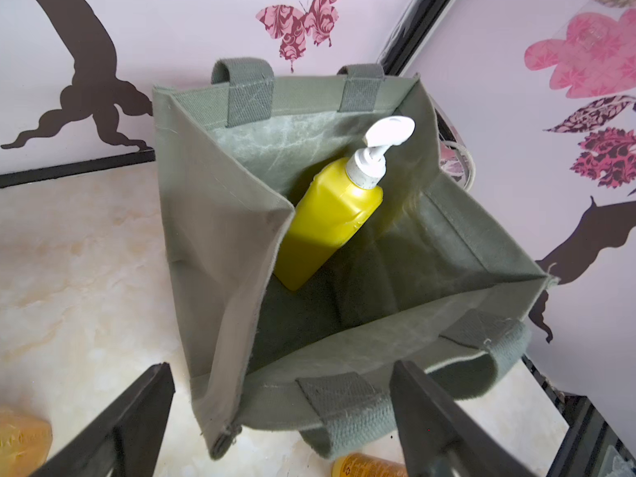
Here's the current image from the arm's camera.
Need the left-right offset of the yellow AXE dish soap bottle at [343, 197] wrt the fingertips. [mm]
About 64 millimeters to the right.

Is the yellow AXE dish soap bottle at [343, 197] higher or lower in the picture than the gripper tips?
In the picture, the yellow AXE dish soap bottle at [343, 197] appears higher than the gripper tips.

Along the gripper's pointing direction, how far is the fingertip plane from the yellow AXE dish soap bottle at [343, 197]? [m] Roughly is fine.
0.20 meters from the fingertips.

